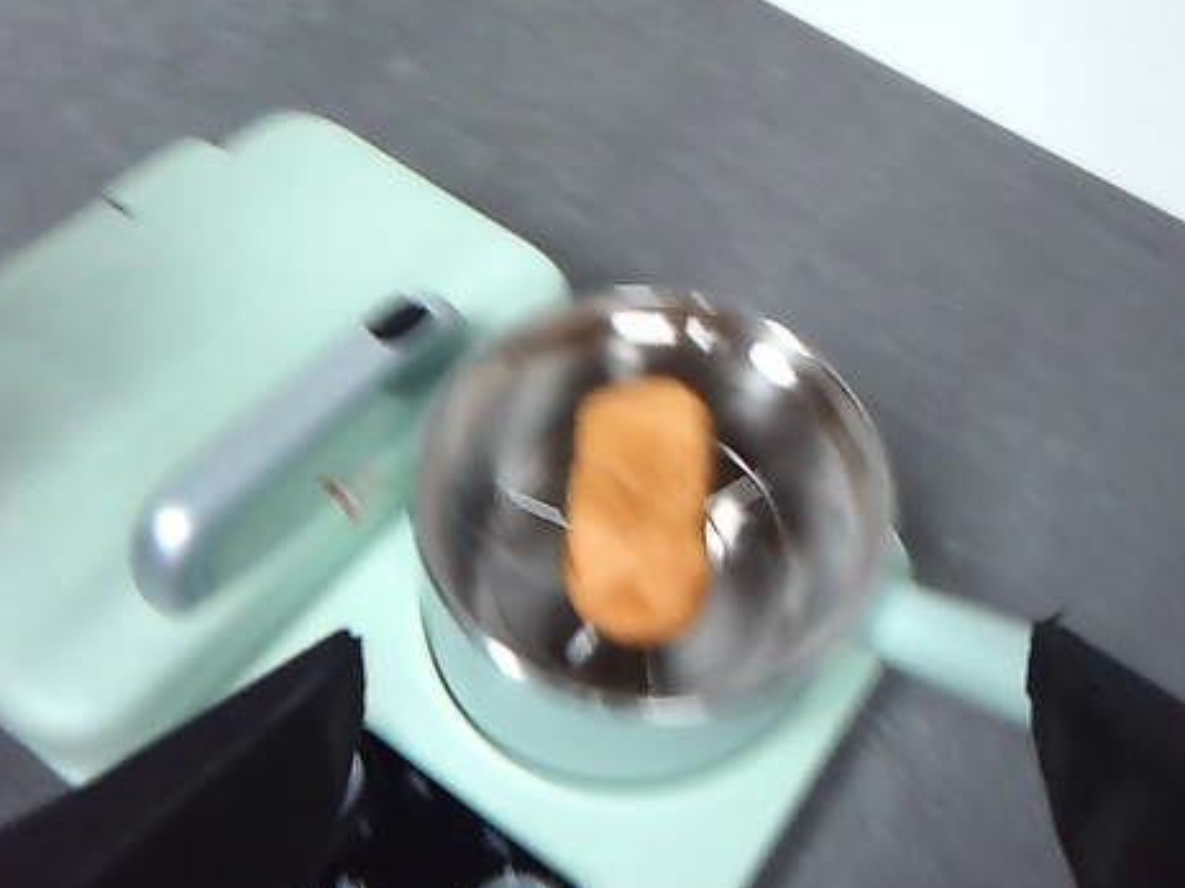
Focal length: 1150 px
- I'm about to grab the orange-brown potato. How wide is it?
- approximately 4.4 cm
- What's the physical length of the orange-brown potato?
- approximately 9.1 cm
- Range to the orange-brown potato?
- approximately 37.9 cm
